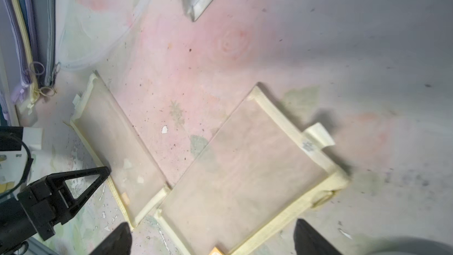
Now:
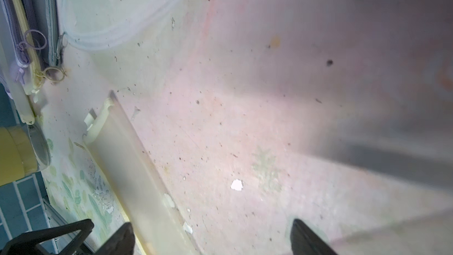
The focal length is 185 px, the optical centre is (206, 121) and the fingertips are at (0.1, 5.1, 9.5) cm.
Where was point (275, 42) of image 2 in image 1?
[170, 45]
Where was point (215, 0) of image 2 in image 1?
[144, 31]
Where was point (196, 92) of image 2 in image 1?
[139, 79]
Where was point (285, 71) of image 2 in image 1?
[176, 58]
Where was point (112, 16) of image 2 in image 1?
[91, 47]
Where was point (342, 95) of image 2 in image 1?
[197, 62]
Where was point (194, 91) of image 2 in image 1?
[138, 79]
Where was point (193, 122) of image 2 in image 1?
[138, 98]
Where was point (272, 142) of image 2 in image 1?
[176, 96]
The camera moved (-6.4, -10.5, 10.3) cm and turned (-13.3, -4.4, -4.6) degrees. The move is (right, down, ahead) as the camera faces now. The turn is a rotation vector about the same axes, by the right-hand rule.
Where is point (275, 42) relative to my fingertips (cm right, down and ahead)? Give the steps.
Match in image 1: (170, 45)
Lens distortion: small
Corrected for the turn = (170, 45) rotated by (13.3, 4.4, 4.6) degrees = (189, -13)
Parallax in x = 189 - 275 = -86 px
Pixels from centre = 189 - 206 = -17 px
Depth = (focal length * move right - pixels from centre * move ahead) / parallax = (185 * (-6.4) - (-17) * 10.3) / (-86) = (-1184 - (-175.1)) / (-86) = -1008.9 / (-86) = 11.7 cm
Right of the camera: about 4.3 cm
Down from the camera: about -4.6 cm
Offset = (right, down, depth) - fingertips = (4.3, -4.6, 11.7) - (0.1, 5.1, 9.5) = (4.2, -9.7, 2.2) cm
Between the fingers? no
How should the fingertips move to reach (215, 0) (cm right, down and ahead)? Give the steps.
Match in image 1: (144, 31)
Lens distortion: small
Corrected for the turn = (144, 31) rotated by (13.3, 4.4, 4.6) degrees = (161, -32)
Parallax in x = 161 - 215 = -54 px
Pixels from centre = 161 - 206 = -45 px
Depth = (focal length * move right - pixels from centre * move ahead) / parallax = (185 * (-6.4) - (-45) * 10.3) / (-54) = (-1184 - (-463.5)) / (-54) = -720.5 / (-54) = 13.3 cm
Right of the camera: about 0.7 cm
Down from the camera: about -8.2 cm
Offset = (right, down, depth) - fingertips = (0.7, -8.2, 13.3) - (0.1, 5.1, 9.5) = (0.6, -13.3, 3.8) cm
Between the fingers? no
